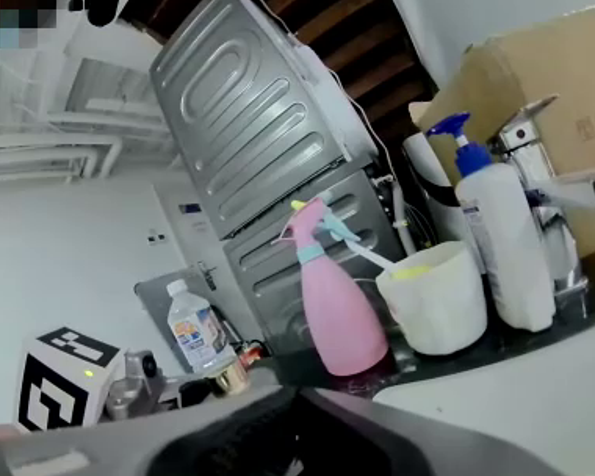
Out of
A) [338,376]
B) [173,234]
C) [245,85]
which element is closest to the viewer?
[338,376]

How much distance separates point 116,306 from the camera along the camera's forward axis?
1.531 meters

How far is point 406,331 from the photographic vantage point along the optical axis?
214 mm

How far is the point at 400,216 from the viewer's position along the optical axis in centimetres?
53.7

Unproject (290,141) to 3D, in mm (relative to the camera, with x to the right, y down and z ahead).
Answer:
(-18, -251, 605)

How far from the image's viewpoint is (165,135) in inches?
90.12

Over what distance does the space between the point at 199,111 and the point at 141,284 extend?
4.824 ft

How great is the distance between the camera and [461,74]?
0.833 feet

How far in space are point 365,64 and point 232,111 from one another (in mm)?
1543

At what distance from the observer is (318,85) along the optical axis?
602mm

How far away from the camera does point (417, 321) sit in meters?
0.195

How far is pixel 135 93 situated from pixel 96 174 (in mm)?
821

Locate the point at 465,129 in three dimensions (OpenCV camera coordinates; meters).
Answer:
(0.260, -0.178, 0.316)

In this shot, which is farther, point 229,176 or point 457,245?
point 229,176

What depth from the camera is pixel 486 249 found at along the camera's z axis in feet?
0.581

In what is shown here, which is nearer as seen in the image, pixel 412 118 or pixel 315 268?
pixel 315 268

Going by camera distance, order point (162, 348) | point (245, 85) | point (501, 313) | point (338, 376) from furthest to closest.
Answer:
point (162, 348) → point (245, 85) → point (338, 376) → point (501, 313)

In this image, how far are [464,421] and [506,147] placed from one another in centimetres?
23.4

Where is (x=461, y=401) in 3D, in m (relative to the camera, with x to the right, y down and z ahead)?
(0.126, 0.121, 0.132)

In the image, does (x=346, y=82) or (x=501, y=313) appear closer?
(x=501, y=313)

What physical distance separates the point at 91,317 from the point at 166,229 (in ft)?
3.690

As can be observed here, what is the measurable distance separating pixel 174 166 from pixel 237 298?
5.745 ft

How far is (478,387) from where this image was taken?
0.136 m
